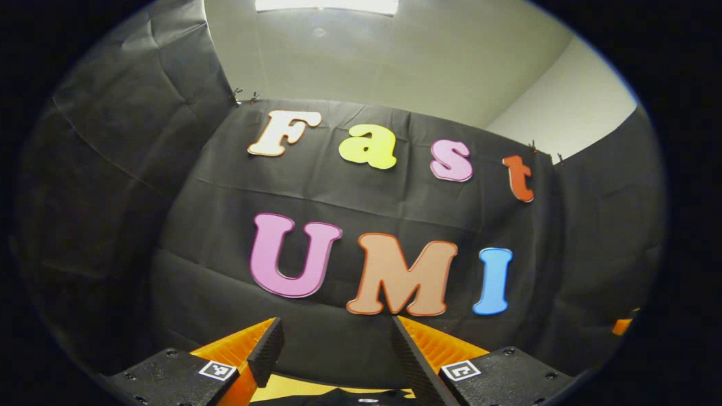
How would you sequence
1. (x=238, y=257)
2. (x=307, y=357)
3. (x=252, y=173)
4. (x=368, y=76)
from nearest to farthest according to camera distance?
(x=307, y=357), (x=238, y=257), (x=252, y=173), (x=368, y=76)

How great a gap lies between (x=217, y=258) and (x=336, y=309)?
42.3 centimetres

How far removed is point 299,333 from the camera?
493mm

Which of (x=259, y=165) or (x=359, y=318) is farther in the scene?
(x=259, y=165)

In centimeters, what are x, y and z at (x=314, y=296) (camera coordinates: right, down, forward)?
(-13.0, 30.3, 55.6)

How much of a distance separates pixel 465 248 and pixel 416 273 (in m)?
0.18

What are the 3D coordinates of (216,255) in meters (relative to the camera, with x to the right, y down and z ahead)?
(-0.469, 0.191, 0.575)

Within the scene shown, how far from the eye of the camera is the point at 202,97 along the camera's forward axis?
0.64 m

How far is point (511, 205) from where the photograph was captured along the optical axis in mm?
657

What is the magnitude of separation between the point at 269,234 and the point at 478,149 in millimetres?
864

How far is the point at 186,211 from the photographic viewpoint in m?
0.63

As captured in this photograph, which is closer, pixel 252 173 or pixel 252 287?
pixel 252 287

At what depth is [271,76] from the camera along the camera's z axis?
4.518 feet

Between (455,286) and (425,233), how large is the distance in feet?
0.72

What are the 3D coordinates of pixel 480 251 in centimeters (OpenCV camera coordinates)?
(39.3, 17.2, 61.1)

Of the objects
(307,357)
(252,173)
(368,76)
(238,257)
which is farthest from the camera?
(368,76)

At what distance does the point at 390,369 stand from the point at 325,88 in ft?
6.43

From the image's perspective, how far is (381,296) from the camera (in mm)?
571

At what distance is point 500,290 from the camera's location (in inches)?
22.20

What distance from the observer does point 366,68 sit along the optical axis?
1285mm

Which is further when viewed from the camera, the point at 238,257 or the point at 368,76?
the point at 368,76

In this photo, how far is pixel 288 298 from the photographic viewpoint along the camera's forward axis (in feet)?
1.79

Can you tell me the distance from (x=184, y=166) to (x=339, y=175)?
2.196 ft
